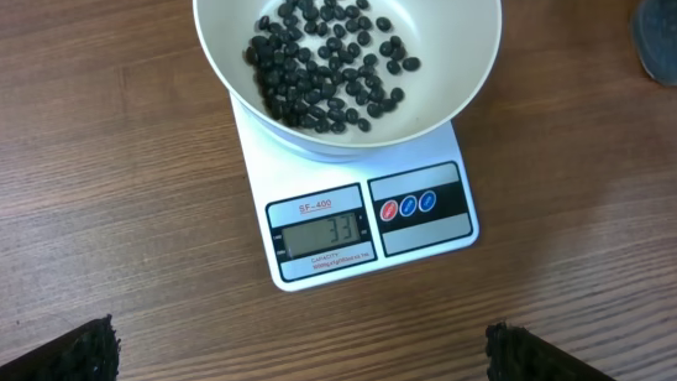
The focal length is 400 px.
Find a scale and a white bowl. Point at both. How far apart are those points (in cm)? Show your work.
Scale: pixel (358, 215), depth ≈ 27.8 cm
White bowl: pixel (441, 11), depth ≈ 25.9 cm
Offset across the image ≈ 14.3 cm
Depth offset = 27.8 − 25.9 = 1.9 cm
Straight-line distance = √(offset across the image² + depth offset²) = √(14.3² + 1.9²) = 14.4 cm
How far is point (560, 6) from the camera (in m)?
0.34
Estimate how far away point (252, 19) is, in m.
0.27
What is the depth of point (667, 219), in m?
0.32
